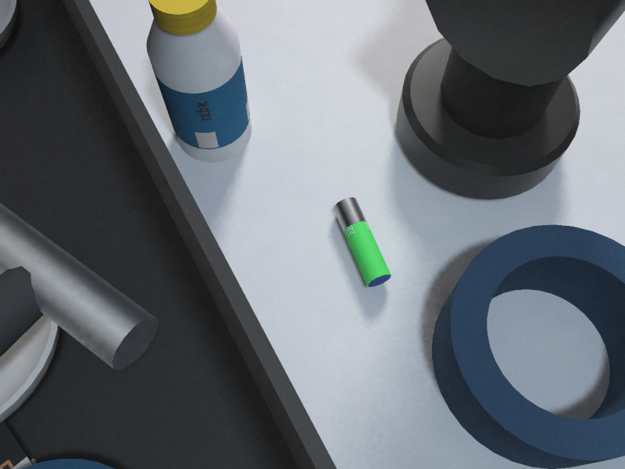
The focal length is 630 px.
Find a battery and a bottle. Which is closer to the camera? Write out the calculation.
Battery: at (362, 242), depth ≈ 34.3 cm
Bottle: at (200, 77), depth ≈ 30.8 cm
Comparison: 30.8 < 34.3
Closer: bottle
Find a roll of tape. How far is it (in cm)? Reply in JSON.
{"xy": [475, 370], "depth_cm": 28.1}
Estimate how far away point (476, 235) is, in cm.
36.1
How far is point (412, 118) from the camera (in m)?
0.35
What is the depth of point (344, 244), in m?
0.36
